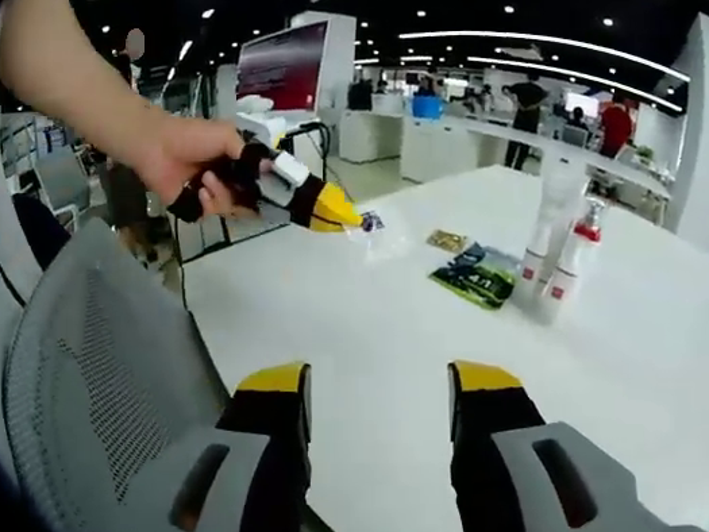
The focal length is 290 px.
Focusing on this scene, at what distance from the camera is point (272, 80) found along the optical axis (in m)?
0.574

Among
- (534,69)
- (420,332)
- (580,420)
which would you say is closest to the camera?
(580,420)

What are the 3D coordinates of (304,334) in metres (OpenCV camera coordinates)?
(-0.058, 0.079, 0.322)

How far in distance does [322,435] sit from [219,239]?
70.35 inches

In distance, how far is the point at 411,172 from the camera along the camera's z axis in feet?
9.819

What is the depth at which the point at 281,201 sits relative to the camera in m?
0.253

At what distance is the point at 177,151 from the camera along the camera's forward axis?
19.6cm

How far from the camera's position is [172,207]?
0.723 ft

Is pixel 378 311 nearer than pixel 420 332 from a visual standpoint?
No

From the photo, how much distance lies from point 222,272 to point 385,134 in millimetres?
3649

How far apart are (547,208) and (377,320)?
25.1 cm

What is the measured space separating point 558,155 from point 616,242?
5.529 feet

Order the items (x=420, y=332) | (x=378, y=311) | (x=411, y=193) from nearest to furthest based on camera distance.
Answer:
(x=420, y=332) → (x=378, y=311) → (x=411, y=193)

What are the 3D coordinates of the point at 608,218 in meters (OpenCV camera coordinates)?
(0.862, -0.143, 0.678)

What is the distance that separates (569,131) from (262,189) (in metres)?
4.042

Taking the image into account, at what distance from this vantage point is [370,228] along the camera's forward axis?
0.902ft

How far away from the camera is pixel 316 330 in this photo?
32.8 centimetres

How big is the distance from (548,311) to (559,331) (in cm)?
4.0

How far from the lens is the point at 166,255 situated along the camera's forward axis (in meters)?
1.731

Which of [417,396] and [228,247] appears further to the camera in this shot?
[228,247]

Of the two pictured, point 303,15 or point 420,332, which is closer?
point 420,332

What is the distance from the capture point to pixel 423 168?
9.411 ft

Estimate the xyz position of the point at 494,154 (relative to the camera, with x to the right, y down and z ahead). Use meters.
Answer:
(1.580, -1.248, 2.775)
